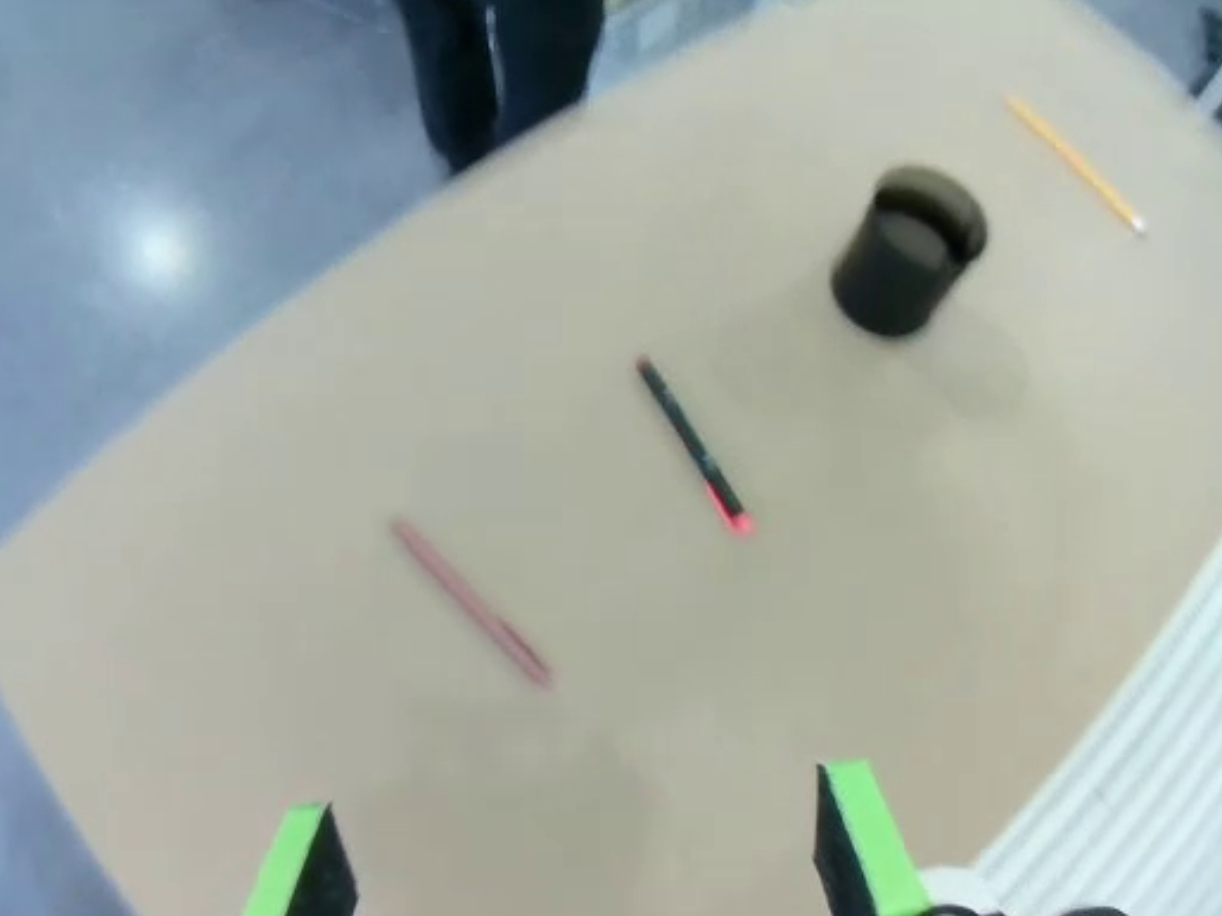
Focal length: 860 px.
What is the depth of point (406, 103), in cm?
173.1
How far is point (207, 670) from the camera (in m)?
0.518
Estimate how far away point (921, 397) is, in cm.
56.6
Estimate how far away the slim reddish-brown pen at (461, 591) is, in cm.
54.4
